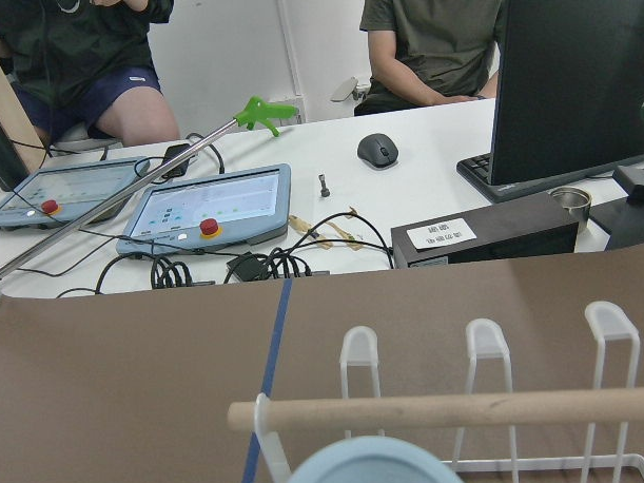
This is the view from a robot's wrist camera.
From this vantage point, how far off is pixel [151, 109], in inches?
I'd say 53.3 in.
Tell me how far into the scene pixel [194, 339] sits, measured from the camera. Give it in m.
0.516 m from the camera.
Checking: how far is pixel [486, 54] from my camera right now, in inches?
Depth: 60.0 in.
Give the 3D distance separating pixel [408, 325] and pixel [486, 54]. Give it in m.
Close to 1.313 m.
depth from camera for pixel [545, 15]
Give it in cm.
That's 46.7 cm.
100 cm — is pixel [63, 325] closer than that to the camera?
Yes
